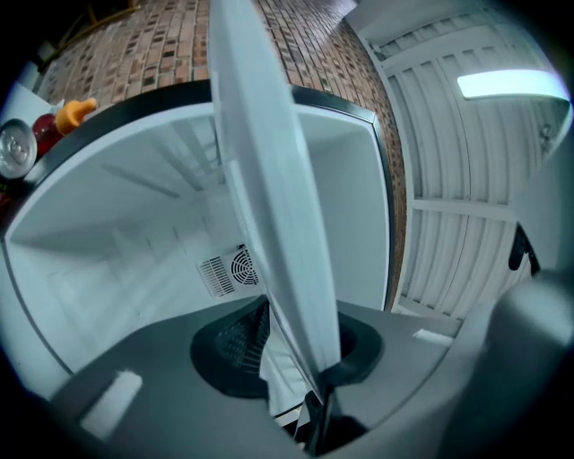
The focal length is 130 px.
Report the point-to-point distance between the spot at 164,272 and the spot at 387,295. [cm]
About 39.9cm apart.
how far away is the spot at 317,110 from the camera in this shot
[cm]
Roughly 8.4cm.
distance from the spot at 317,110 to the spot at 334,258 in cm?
approx 21.0cm
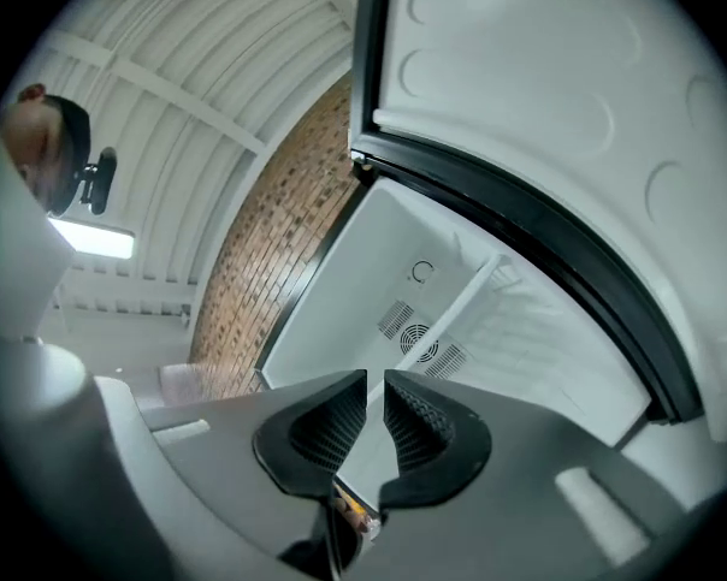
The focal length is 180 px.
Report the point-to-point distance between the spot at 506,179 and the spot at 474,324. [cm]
About 30.0cm apart.
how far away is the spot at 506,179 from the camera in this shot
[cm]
Roughly 8.1cm.
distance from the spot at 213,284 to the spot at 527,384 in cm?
approx 178.0cm
